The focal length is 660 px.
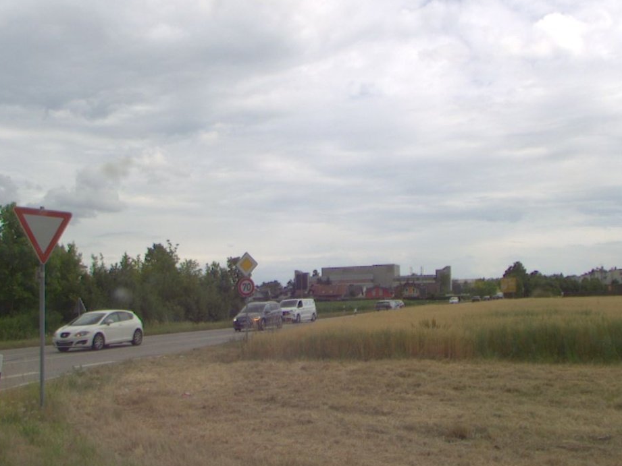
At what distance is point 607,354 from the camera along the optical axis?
15.5 metres

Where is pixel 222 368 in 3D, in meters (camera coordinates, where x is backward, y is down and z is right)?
(-14.74, 2.96, -2.01)

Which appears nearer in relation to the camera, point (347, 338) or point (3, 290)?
point (347, 338)

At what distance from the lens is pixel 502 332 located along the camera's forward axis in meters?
16.8

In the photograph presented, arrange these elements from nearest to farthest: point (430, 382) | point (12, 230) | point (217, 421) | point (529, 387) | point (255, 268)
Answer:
point (217, 421), point (529, 387), point (430, 382), point (255, 268), point (12, 230)

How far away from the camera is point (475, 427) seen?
8.08 m

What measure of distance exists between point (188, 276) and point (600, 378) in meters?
50.3

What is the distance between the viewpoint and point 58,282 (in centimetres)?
4260

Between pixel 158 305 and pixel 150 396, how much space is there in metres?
44.2

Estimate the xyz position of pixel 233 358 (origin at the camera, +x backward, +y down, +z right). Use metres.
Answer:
(-18.77, 3.48, -2.24)

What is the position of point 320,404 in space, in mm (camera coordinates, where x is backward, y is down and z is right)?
(-9685, 2465, 140)

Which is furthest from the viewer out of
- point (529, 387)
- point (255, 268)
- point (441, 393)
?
point (255, 268)

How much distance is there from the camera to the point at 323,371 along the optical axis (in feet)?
46.2

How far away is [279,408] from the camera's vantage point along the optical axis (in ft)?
31.6

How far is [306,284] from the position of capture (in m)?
66.4

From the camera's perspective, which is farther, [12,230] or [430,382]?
[12,230]

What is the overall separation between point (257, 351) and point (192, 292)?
137ft

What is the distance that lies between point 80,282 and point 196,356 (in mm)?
29881

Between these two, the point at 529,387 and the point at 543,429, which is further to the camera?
the point at 529,387

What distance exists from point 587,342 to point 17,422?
42.8 feet

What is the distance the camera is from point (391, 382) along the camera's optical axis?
1204 centimetres

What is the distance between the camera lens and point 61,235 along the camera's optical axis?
914 cm

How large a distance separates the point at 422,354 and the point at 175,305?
42815mm
